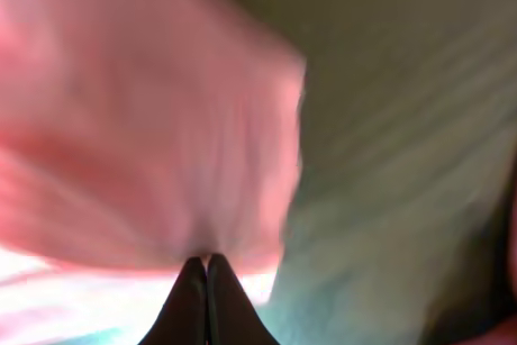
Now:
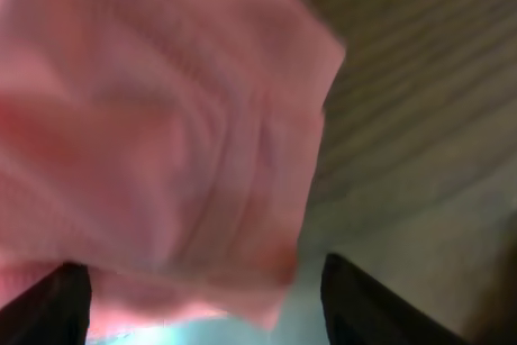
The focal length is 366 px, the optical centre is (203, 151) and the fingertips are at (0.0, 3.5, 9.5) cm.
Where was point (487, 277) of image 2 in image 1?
[448, 263]
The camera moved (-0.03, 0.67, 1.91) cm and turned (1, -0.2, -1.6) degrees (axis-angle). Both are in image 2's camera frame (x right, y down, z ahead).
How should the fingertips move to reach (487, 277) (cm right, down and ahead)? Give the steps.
In image 1: (448, 263)
Lens distortion: small
Without the rotation = (448, 263) rotated by (-1, 0.2, 1.6) degrees = (448, 277)
Disparity in x = 448 - 487 = -39 px
Pixels from centre = 448 - 203 = 245 px
Depth = (focal length * move right - pixels from centre * move ahead) / disparity = (366 * (-0.03) - 245 * 1.91) / (-39) = (-10.98 - 467.95) / (-39) = -478.93 / (-39) = 12.3 cm
Right of the camera: about 9.7 cm
Down from the camera: about 4.3 cm
Offset = (right, down, depth) - fingertips = (9.7, 4.3, 12.3) - (0.0, 3.5, 9.5) = (9.7, 0.8, 2.8) cm
Would the fingertips close on that exact spot? no
